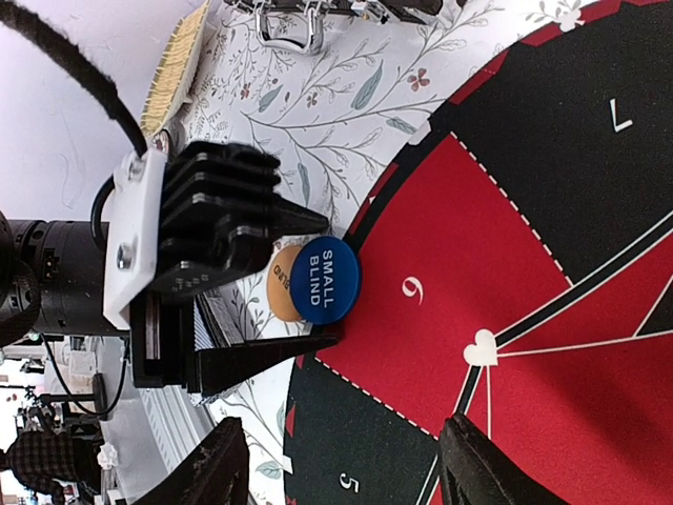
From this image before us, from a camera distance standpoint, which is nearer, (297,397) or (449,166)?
(449,166)

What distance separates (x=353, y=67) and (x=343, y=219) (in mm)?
101

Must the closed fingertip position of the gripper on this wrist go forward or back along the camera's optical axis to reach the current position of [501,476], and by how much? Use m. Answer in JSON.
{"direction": "back", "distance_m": 0.035}

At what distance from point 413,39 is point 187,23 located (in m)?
0.43

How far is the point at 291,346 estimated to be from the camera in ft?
0.54

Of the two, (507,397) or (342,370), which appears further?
(342,370)

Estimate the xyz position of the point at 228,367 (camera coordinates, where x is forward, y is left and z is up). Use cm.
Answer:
(14.1, 4.6, -5.0)

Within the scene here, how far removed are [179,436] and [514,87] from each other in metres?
0.42

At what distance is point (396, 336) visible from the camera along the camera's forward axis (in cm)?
16.6

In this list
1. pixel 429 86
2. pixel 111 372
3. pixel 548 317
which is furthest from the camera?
pixel 111 372

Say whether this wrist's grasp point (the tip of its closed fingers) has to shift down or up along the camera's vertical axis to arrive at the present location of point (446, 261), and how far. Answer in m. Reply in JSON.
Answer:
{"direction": "up", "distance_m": 0.047}

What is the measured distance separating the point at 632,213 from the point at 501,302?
0.06 metres

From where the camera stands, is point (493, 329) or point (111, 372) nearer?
point (493, 329)

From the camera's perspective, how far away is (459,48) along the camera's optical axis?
159 millimetres

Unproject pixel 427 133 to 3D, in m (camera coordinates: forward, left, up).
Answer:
(0.167, -0.044, 0.057)

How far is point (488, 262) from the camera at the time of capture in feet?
0.46

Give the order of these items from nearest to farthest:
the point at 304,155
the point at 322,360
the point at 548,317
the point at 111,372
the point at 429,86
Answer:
1. the point at 548,317
2. the point at 429,86
3. the point at 322,360
4. the point at 304,155
5. the point at 111,372

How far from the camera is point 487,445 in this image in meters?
0.07

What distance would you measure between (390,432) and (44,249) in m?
0.19

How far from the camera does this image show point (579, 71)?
11.5cm

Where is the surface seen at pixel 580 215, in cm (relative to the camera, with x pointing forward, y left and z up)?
(11.4, -9.2, 1.3)

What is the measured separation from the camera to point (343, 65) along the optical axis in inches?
8.59

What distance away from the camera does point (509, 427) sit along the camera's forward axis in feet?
0.40

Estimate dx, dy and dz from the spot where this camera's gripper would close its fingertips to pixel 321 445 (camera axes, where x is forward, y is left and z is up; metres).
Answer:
(0.096, 0.012, -0.062)

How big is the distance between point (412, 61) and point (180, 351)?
19.6 centimetres

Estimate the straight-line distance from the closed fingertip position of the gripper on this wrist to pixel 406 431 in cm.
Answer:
7.6

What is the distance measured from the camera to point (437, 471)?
0.454ft
